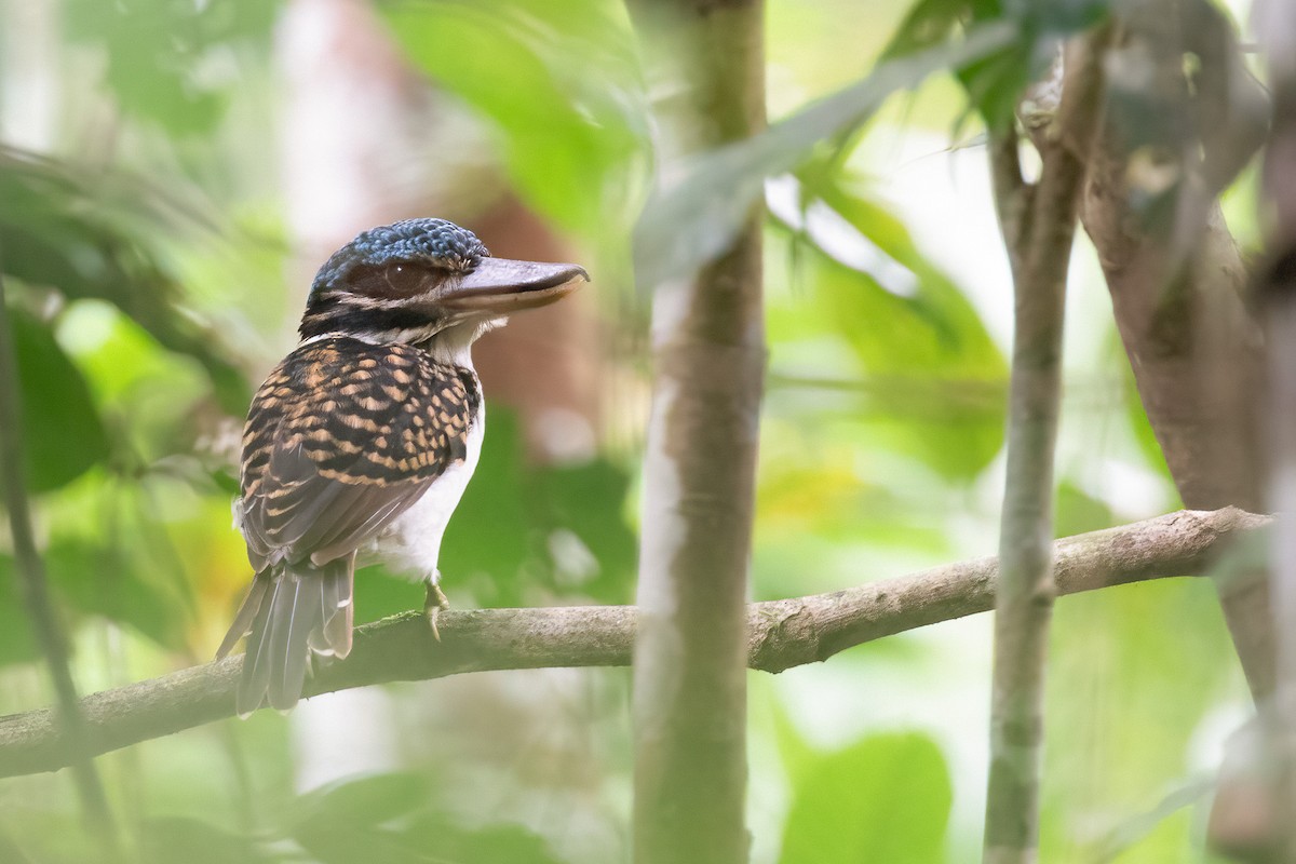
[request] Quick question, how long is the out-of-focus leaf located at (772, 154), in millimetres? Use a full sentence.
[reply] The longest side of the out-of-focus leaf located at (772, 154) is approximately 147 mm.
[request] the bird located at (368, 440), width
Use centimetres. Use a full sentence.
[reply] For the bird located at (368, 440), the width is 8.8 cm.
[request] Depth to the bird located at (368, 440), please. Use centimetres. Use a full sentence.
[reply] The camera is separated from the bird located at (368, 440) by 76.4 cm.
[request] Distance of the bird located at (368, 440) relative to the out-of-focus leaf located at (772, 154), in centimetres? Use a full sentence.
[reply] The estimated distance from the bird located at (368, 440) to the out-of-focus leaf located at (772, 154) is 21.8 cm.
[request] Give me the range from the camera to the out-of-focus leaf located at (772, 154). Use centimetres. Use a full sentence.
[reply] The estimated depth of the out-of-focus leaf located at (772, 154) from the camera is 64.1 cm.
